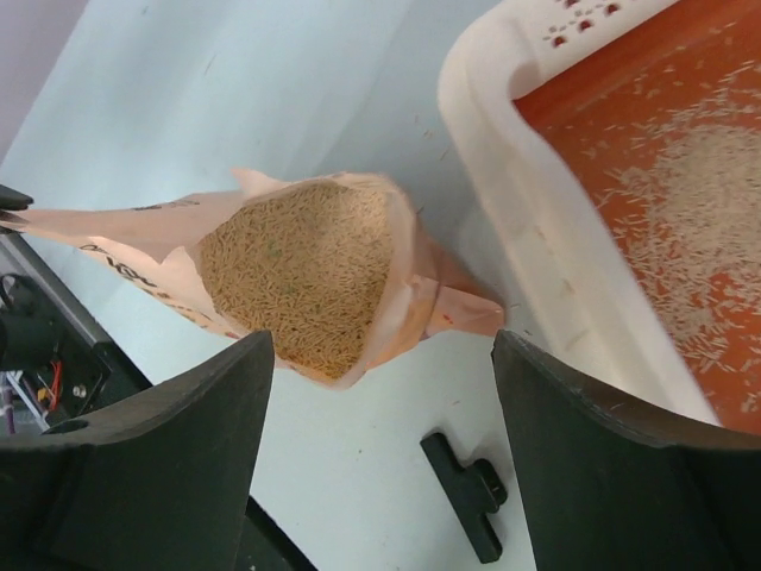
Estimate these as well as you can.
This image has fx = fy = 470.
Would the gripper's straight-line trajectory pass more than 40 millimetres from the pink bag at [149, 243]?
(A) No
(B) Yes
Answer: B
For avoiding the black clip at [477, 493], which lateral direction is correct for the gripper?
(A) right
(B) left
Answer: B
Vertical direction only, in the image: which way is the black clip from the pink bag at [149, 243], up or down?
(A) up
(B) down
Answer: B
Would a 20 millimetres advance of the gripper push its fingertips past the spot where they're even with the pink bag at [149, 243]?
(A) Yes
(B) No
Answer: B
